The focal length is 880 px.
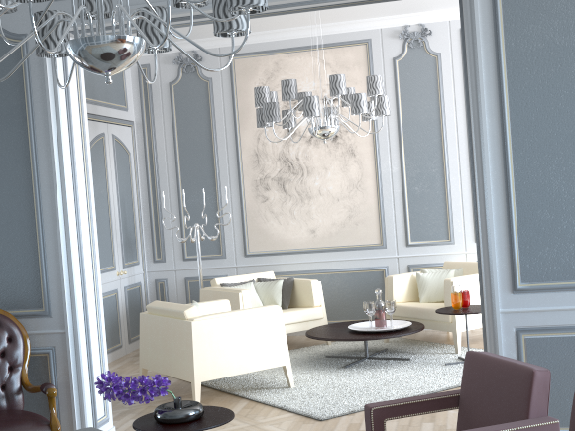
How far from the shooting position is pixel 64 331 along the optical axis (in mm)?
4450

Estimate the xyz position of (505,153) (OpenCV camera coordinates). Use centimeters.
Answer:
(98, -28, 398)

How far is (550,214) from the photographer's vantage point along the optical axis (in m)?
3.96

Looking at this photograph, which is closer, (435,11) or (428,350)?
(428,350)

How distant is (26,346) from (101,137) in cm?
329

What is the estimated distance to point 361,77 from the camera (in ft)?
25.4

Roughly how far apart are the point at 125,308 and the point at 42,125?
3.47 meters

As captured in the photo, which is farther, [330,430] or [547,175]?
[330,430]

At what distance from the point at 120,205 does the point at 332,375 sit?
107 inches

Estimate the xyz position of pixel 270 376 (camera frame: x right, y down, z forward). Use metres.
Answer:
(-0.12, 1.13, 6.17)

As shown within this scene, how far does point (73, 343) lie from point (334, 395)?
1.73 meters

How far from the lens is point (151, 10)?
9.65ft

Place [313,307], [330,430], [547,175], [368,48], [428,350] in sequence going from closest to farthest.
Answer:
[547,175] < [330,430] < [428,350] < [313,307] < [368,48]

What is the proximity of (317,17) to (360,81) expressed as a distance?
2.33ft

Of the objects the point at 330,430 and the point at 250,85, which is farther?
the point at 250,85

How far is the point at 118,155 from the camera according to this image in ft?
25.5

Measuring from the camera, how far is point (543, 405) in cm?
292

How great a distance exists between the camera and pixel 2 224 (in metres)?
4.50

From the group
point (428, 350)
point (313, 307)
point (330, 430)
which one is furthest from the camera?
point (313, 307)

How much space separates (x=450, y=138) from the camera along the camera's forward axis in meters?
7.61

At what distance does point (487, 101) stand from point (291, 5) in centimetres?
105

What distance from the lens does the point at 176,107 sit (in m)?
8.09

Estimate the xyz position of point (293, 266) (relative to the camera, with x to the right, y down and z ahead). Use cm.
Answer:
(6, 46, 793)
